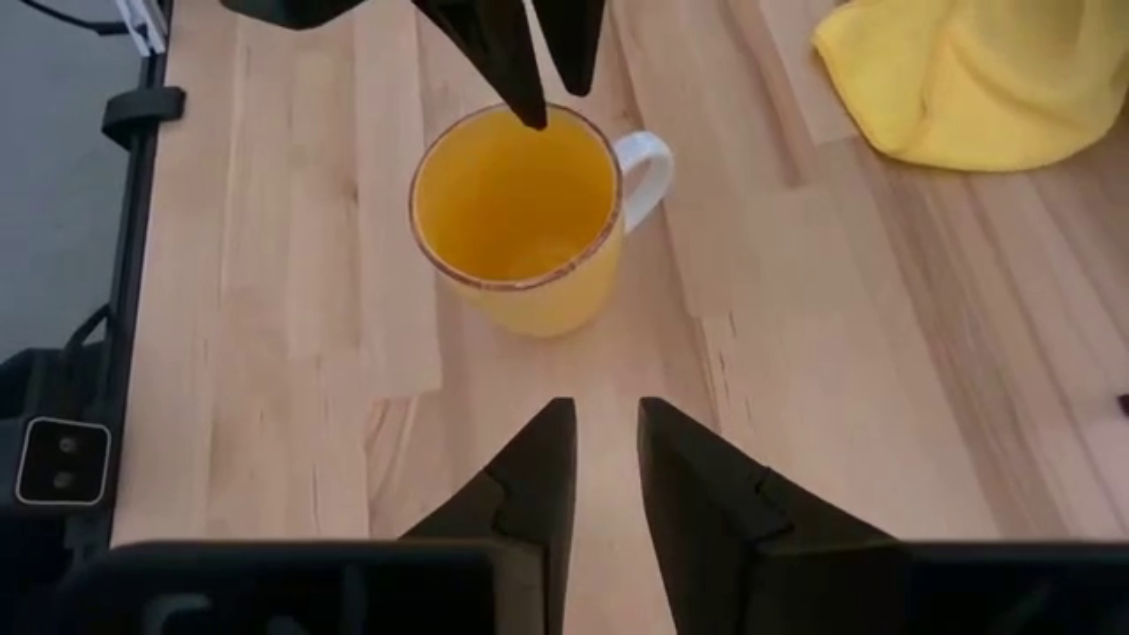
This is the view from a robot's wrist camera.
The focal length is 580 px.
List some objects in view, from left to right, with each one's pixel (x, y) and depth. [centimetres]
- yellow mug: [530, 226], 29.9 cm
- yellow cloth: [979, 85], 32.1 cm

